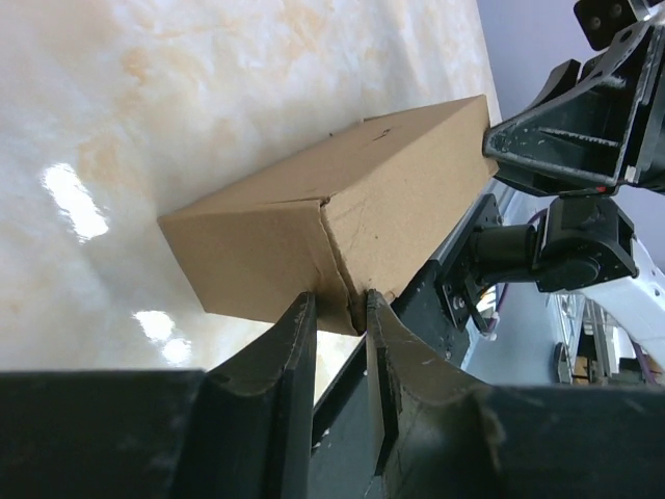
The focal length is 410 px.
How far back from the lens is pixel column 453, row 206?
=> 20.7 cm.
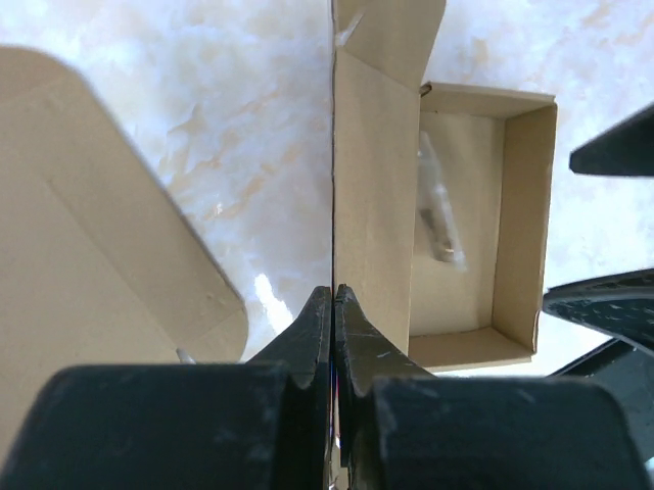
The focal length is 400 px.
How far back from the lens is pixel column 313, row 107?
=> 27.4 cm.
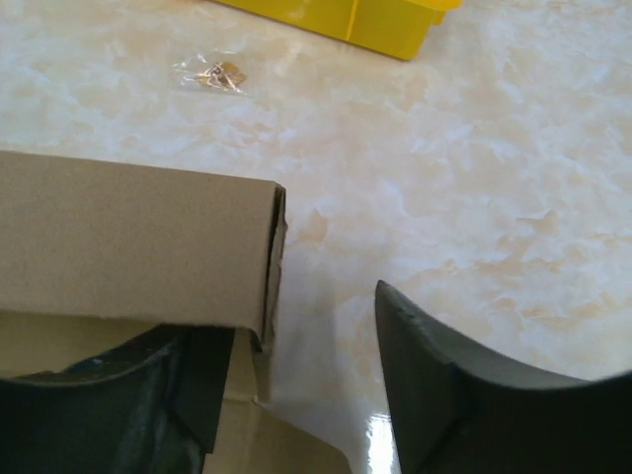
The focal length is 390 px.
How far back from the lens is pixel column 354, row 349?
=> 18.9 cm.
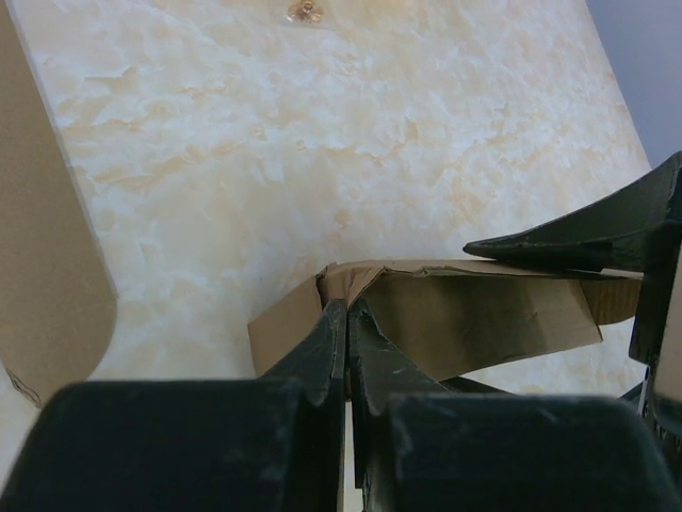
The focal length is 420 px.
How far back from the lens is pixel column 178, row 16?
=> 26.5 cm.
